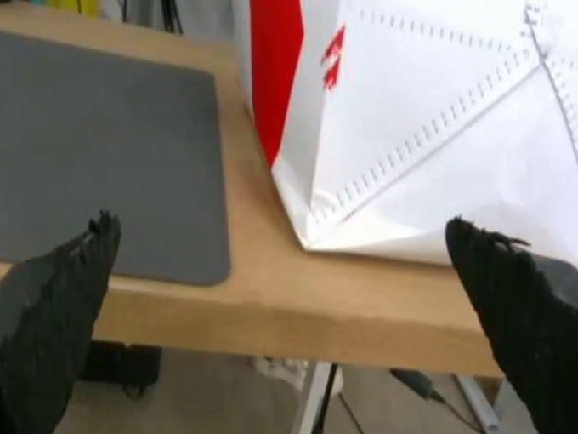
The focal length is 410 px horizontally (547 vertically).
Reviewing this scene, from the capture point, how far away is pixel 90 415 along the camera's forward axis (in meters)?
1.015

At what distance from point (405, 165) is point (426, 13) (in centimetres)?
5.6

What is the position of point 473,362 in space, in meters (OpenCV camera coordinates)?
(0.090, 0.054, 0.211)

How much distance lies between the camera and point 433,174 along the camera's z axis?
223mm

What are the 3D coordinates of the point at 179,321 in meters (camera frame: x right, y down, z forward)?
(-0.049, 0.035, 0.179)

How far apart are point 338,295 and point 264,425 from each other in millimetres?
1040

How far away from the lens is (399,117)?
0.216 m

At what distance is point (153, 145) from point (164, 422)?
91.8 centimetres

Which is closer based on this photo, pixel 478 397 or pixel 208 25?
pixel 478 397

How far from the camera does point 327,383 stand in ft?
3.833

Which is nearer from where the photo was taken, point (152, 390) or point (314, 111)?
point (314, 111)

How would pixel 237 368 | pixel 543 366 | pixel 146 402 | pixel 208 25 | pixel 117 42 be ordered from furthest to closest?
pixel 208 25, pixel 237 368, pixel 146 402, pixel 117 42, pixel 543 366

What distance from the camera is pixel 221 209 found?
0.246 metres

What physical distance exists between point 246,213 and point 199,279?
7.2 cm

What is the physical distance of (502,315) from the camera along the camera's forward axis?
10.9cm

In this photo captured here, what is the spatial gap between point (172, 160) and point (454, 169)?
18.1 cm

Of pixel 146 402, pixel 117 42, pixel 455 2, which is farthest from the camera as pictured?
pixel 146 402

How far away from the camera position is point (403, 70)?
0.211 metres

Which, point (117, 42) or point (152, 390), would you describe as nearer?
point (117, 42)

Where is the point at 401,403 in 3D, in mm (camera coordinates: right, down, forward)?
(360, 456, 1364)

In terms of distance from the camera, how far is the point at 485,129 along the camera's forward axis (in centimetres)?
22.1

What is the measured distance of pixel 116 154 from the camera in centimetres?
27.6

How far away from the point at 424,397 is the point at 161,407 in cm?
86.9
